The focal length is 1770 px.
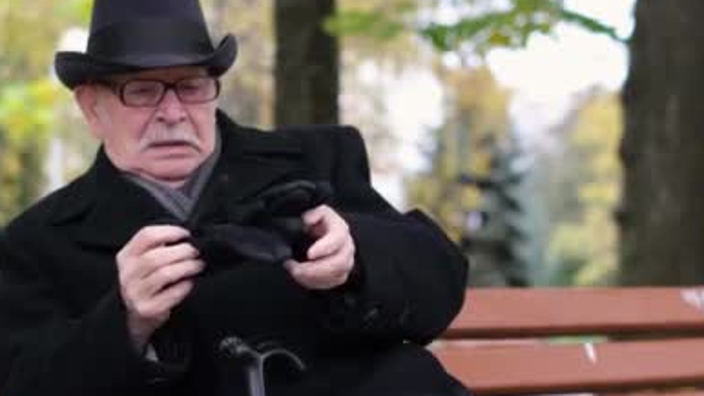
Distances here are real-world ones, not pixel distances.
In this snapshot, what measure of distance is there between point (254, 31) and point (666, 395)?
64.6 feet

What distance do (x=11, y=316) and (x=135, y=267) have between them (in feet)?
1.93

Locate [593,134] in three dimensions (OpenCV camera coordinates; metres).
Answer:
(5.46, -1.44, 40.39)

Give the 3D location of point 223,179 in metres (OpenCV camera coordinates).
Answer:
(-0.23, -0.03, 3.14)

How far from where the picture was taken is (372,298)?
3.18 m

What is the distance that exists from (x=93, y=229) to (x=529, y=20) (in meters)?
5.42

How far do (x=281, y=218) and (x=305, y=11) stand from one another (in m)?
5.54

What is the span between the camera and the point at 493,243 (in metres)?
28.3

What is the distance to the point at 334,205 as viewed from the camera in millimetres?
3597

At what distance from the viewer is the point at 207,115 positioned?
11.3ft

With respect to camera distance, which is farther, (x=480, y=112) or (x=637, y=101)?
(x=480, y=112)

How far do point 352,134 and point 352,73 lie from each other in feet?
69.1

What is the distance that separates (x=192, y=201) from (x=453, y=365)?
949 mm

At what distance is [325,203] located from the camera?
3.29 meters

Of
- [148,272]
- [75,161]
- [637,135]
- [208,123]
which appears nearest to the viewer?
[148,272]

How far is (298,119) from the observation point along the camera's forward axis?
8.19 m

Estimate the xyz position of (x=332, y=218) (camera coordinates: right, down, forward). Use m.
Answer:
(-0.03, 0.03, 3.03)

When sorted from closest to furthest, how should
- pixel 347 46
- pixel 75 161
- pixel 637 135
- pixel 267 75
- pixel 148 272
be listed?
pixel 148 272, pixel 637 135, pixel 347 46, pixel 267 75, pixel 75 161

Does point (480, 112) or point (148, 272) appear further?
point (480, 112)

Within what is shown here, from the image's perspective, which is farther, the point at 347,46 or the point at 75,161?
the point at 75,161

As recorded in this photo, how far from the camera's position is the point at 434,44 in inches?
330

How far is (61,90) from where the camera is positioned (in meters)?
19.7

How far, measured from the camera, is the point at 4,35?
22.5 metres
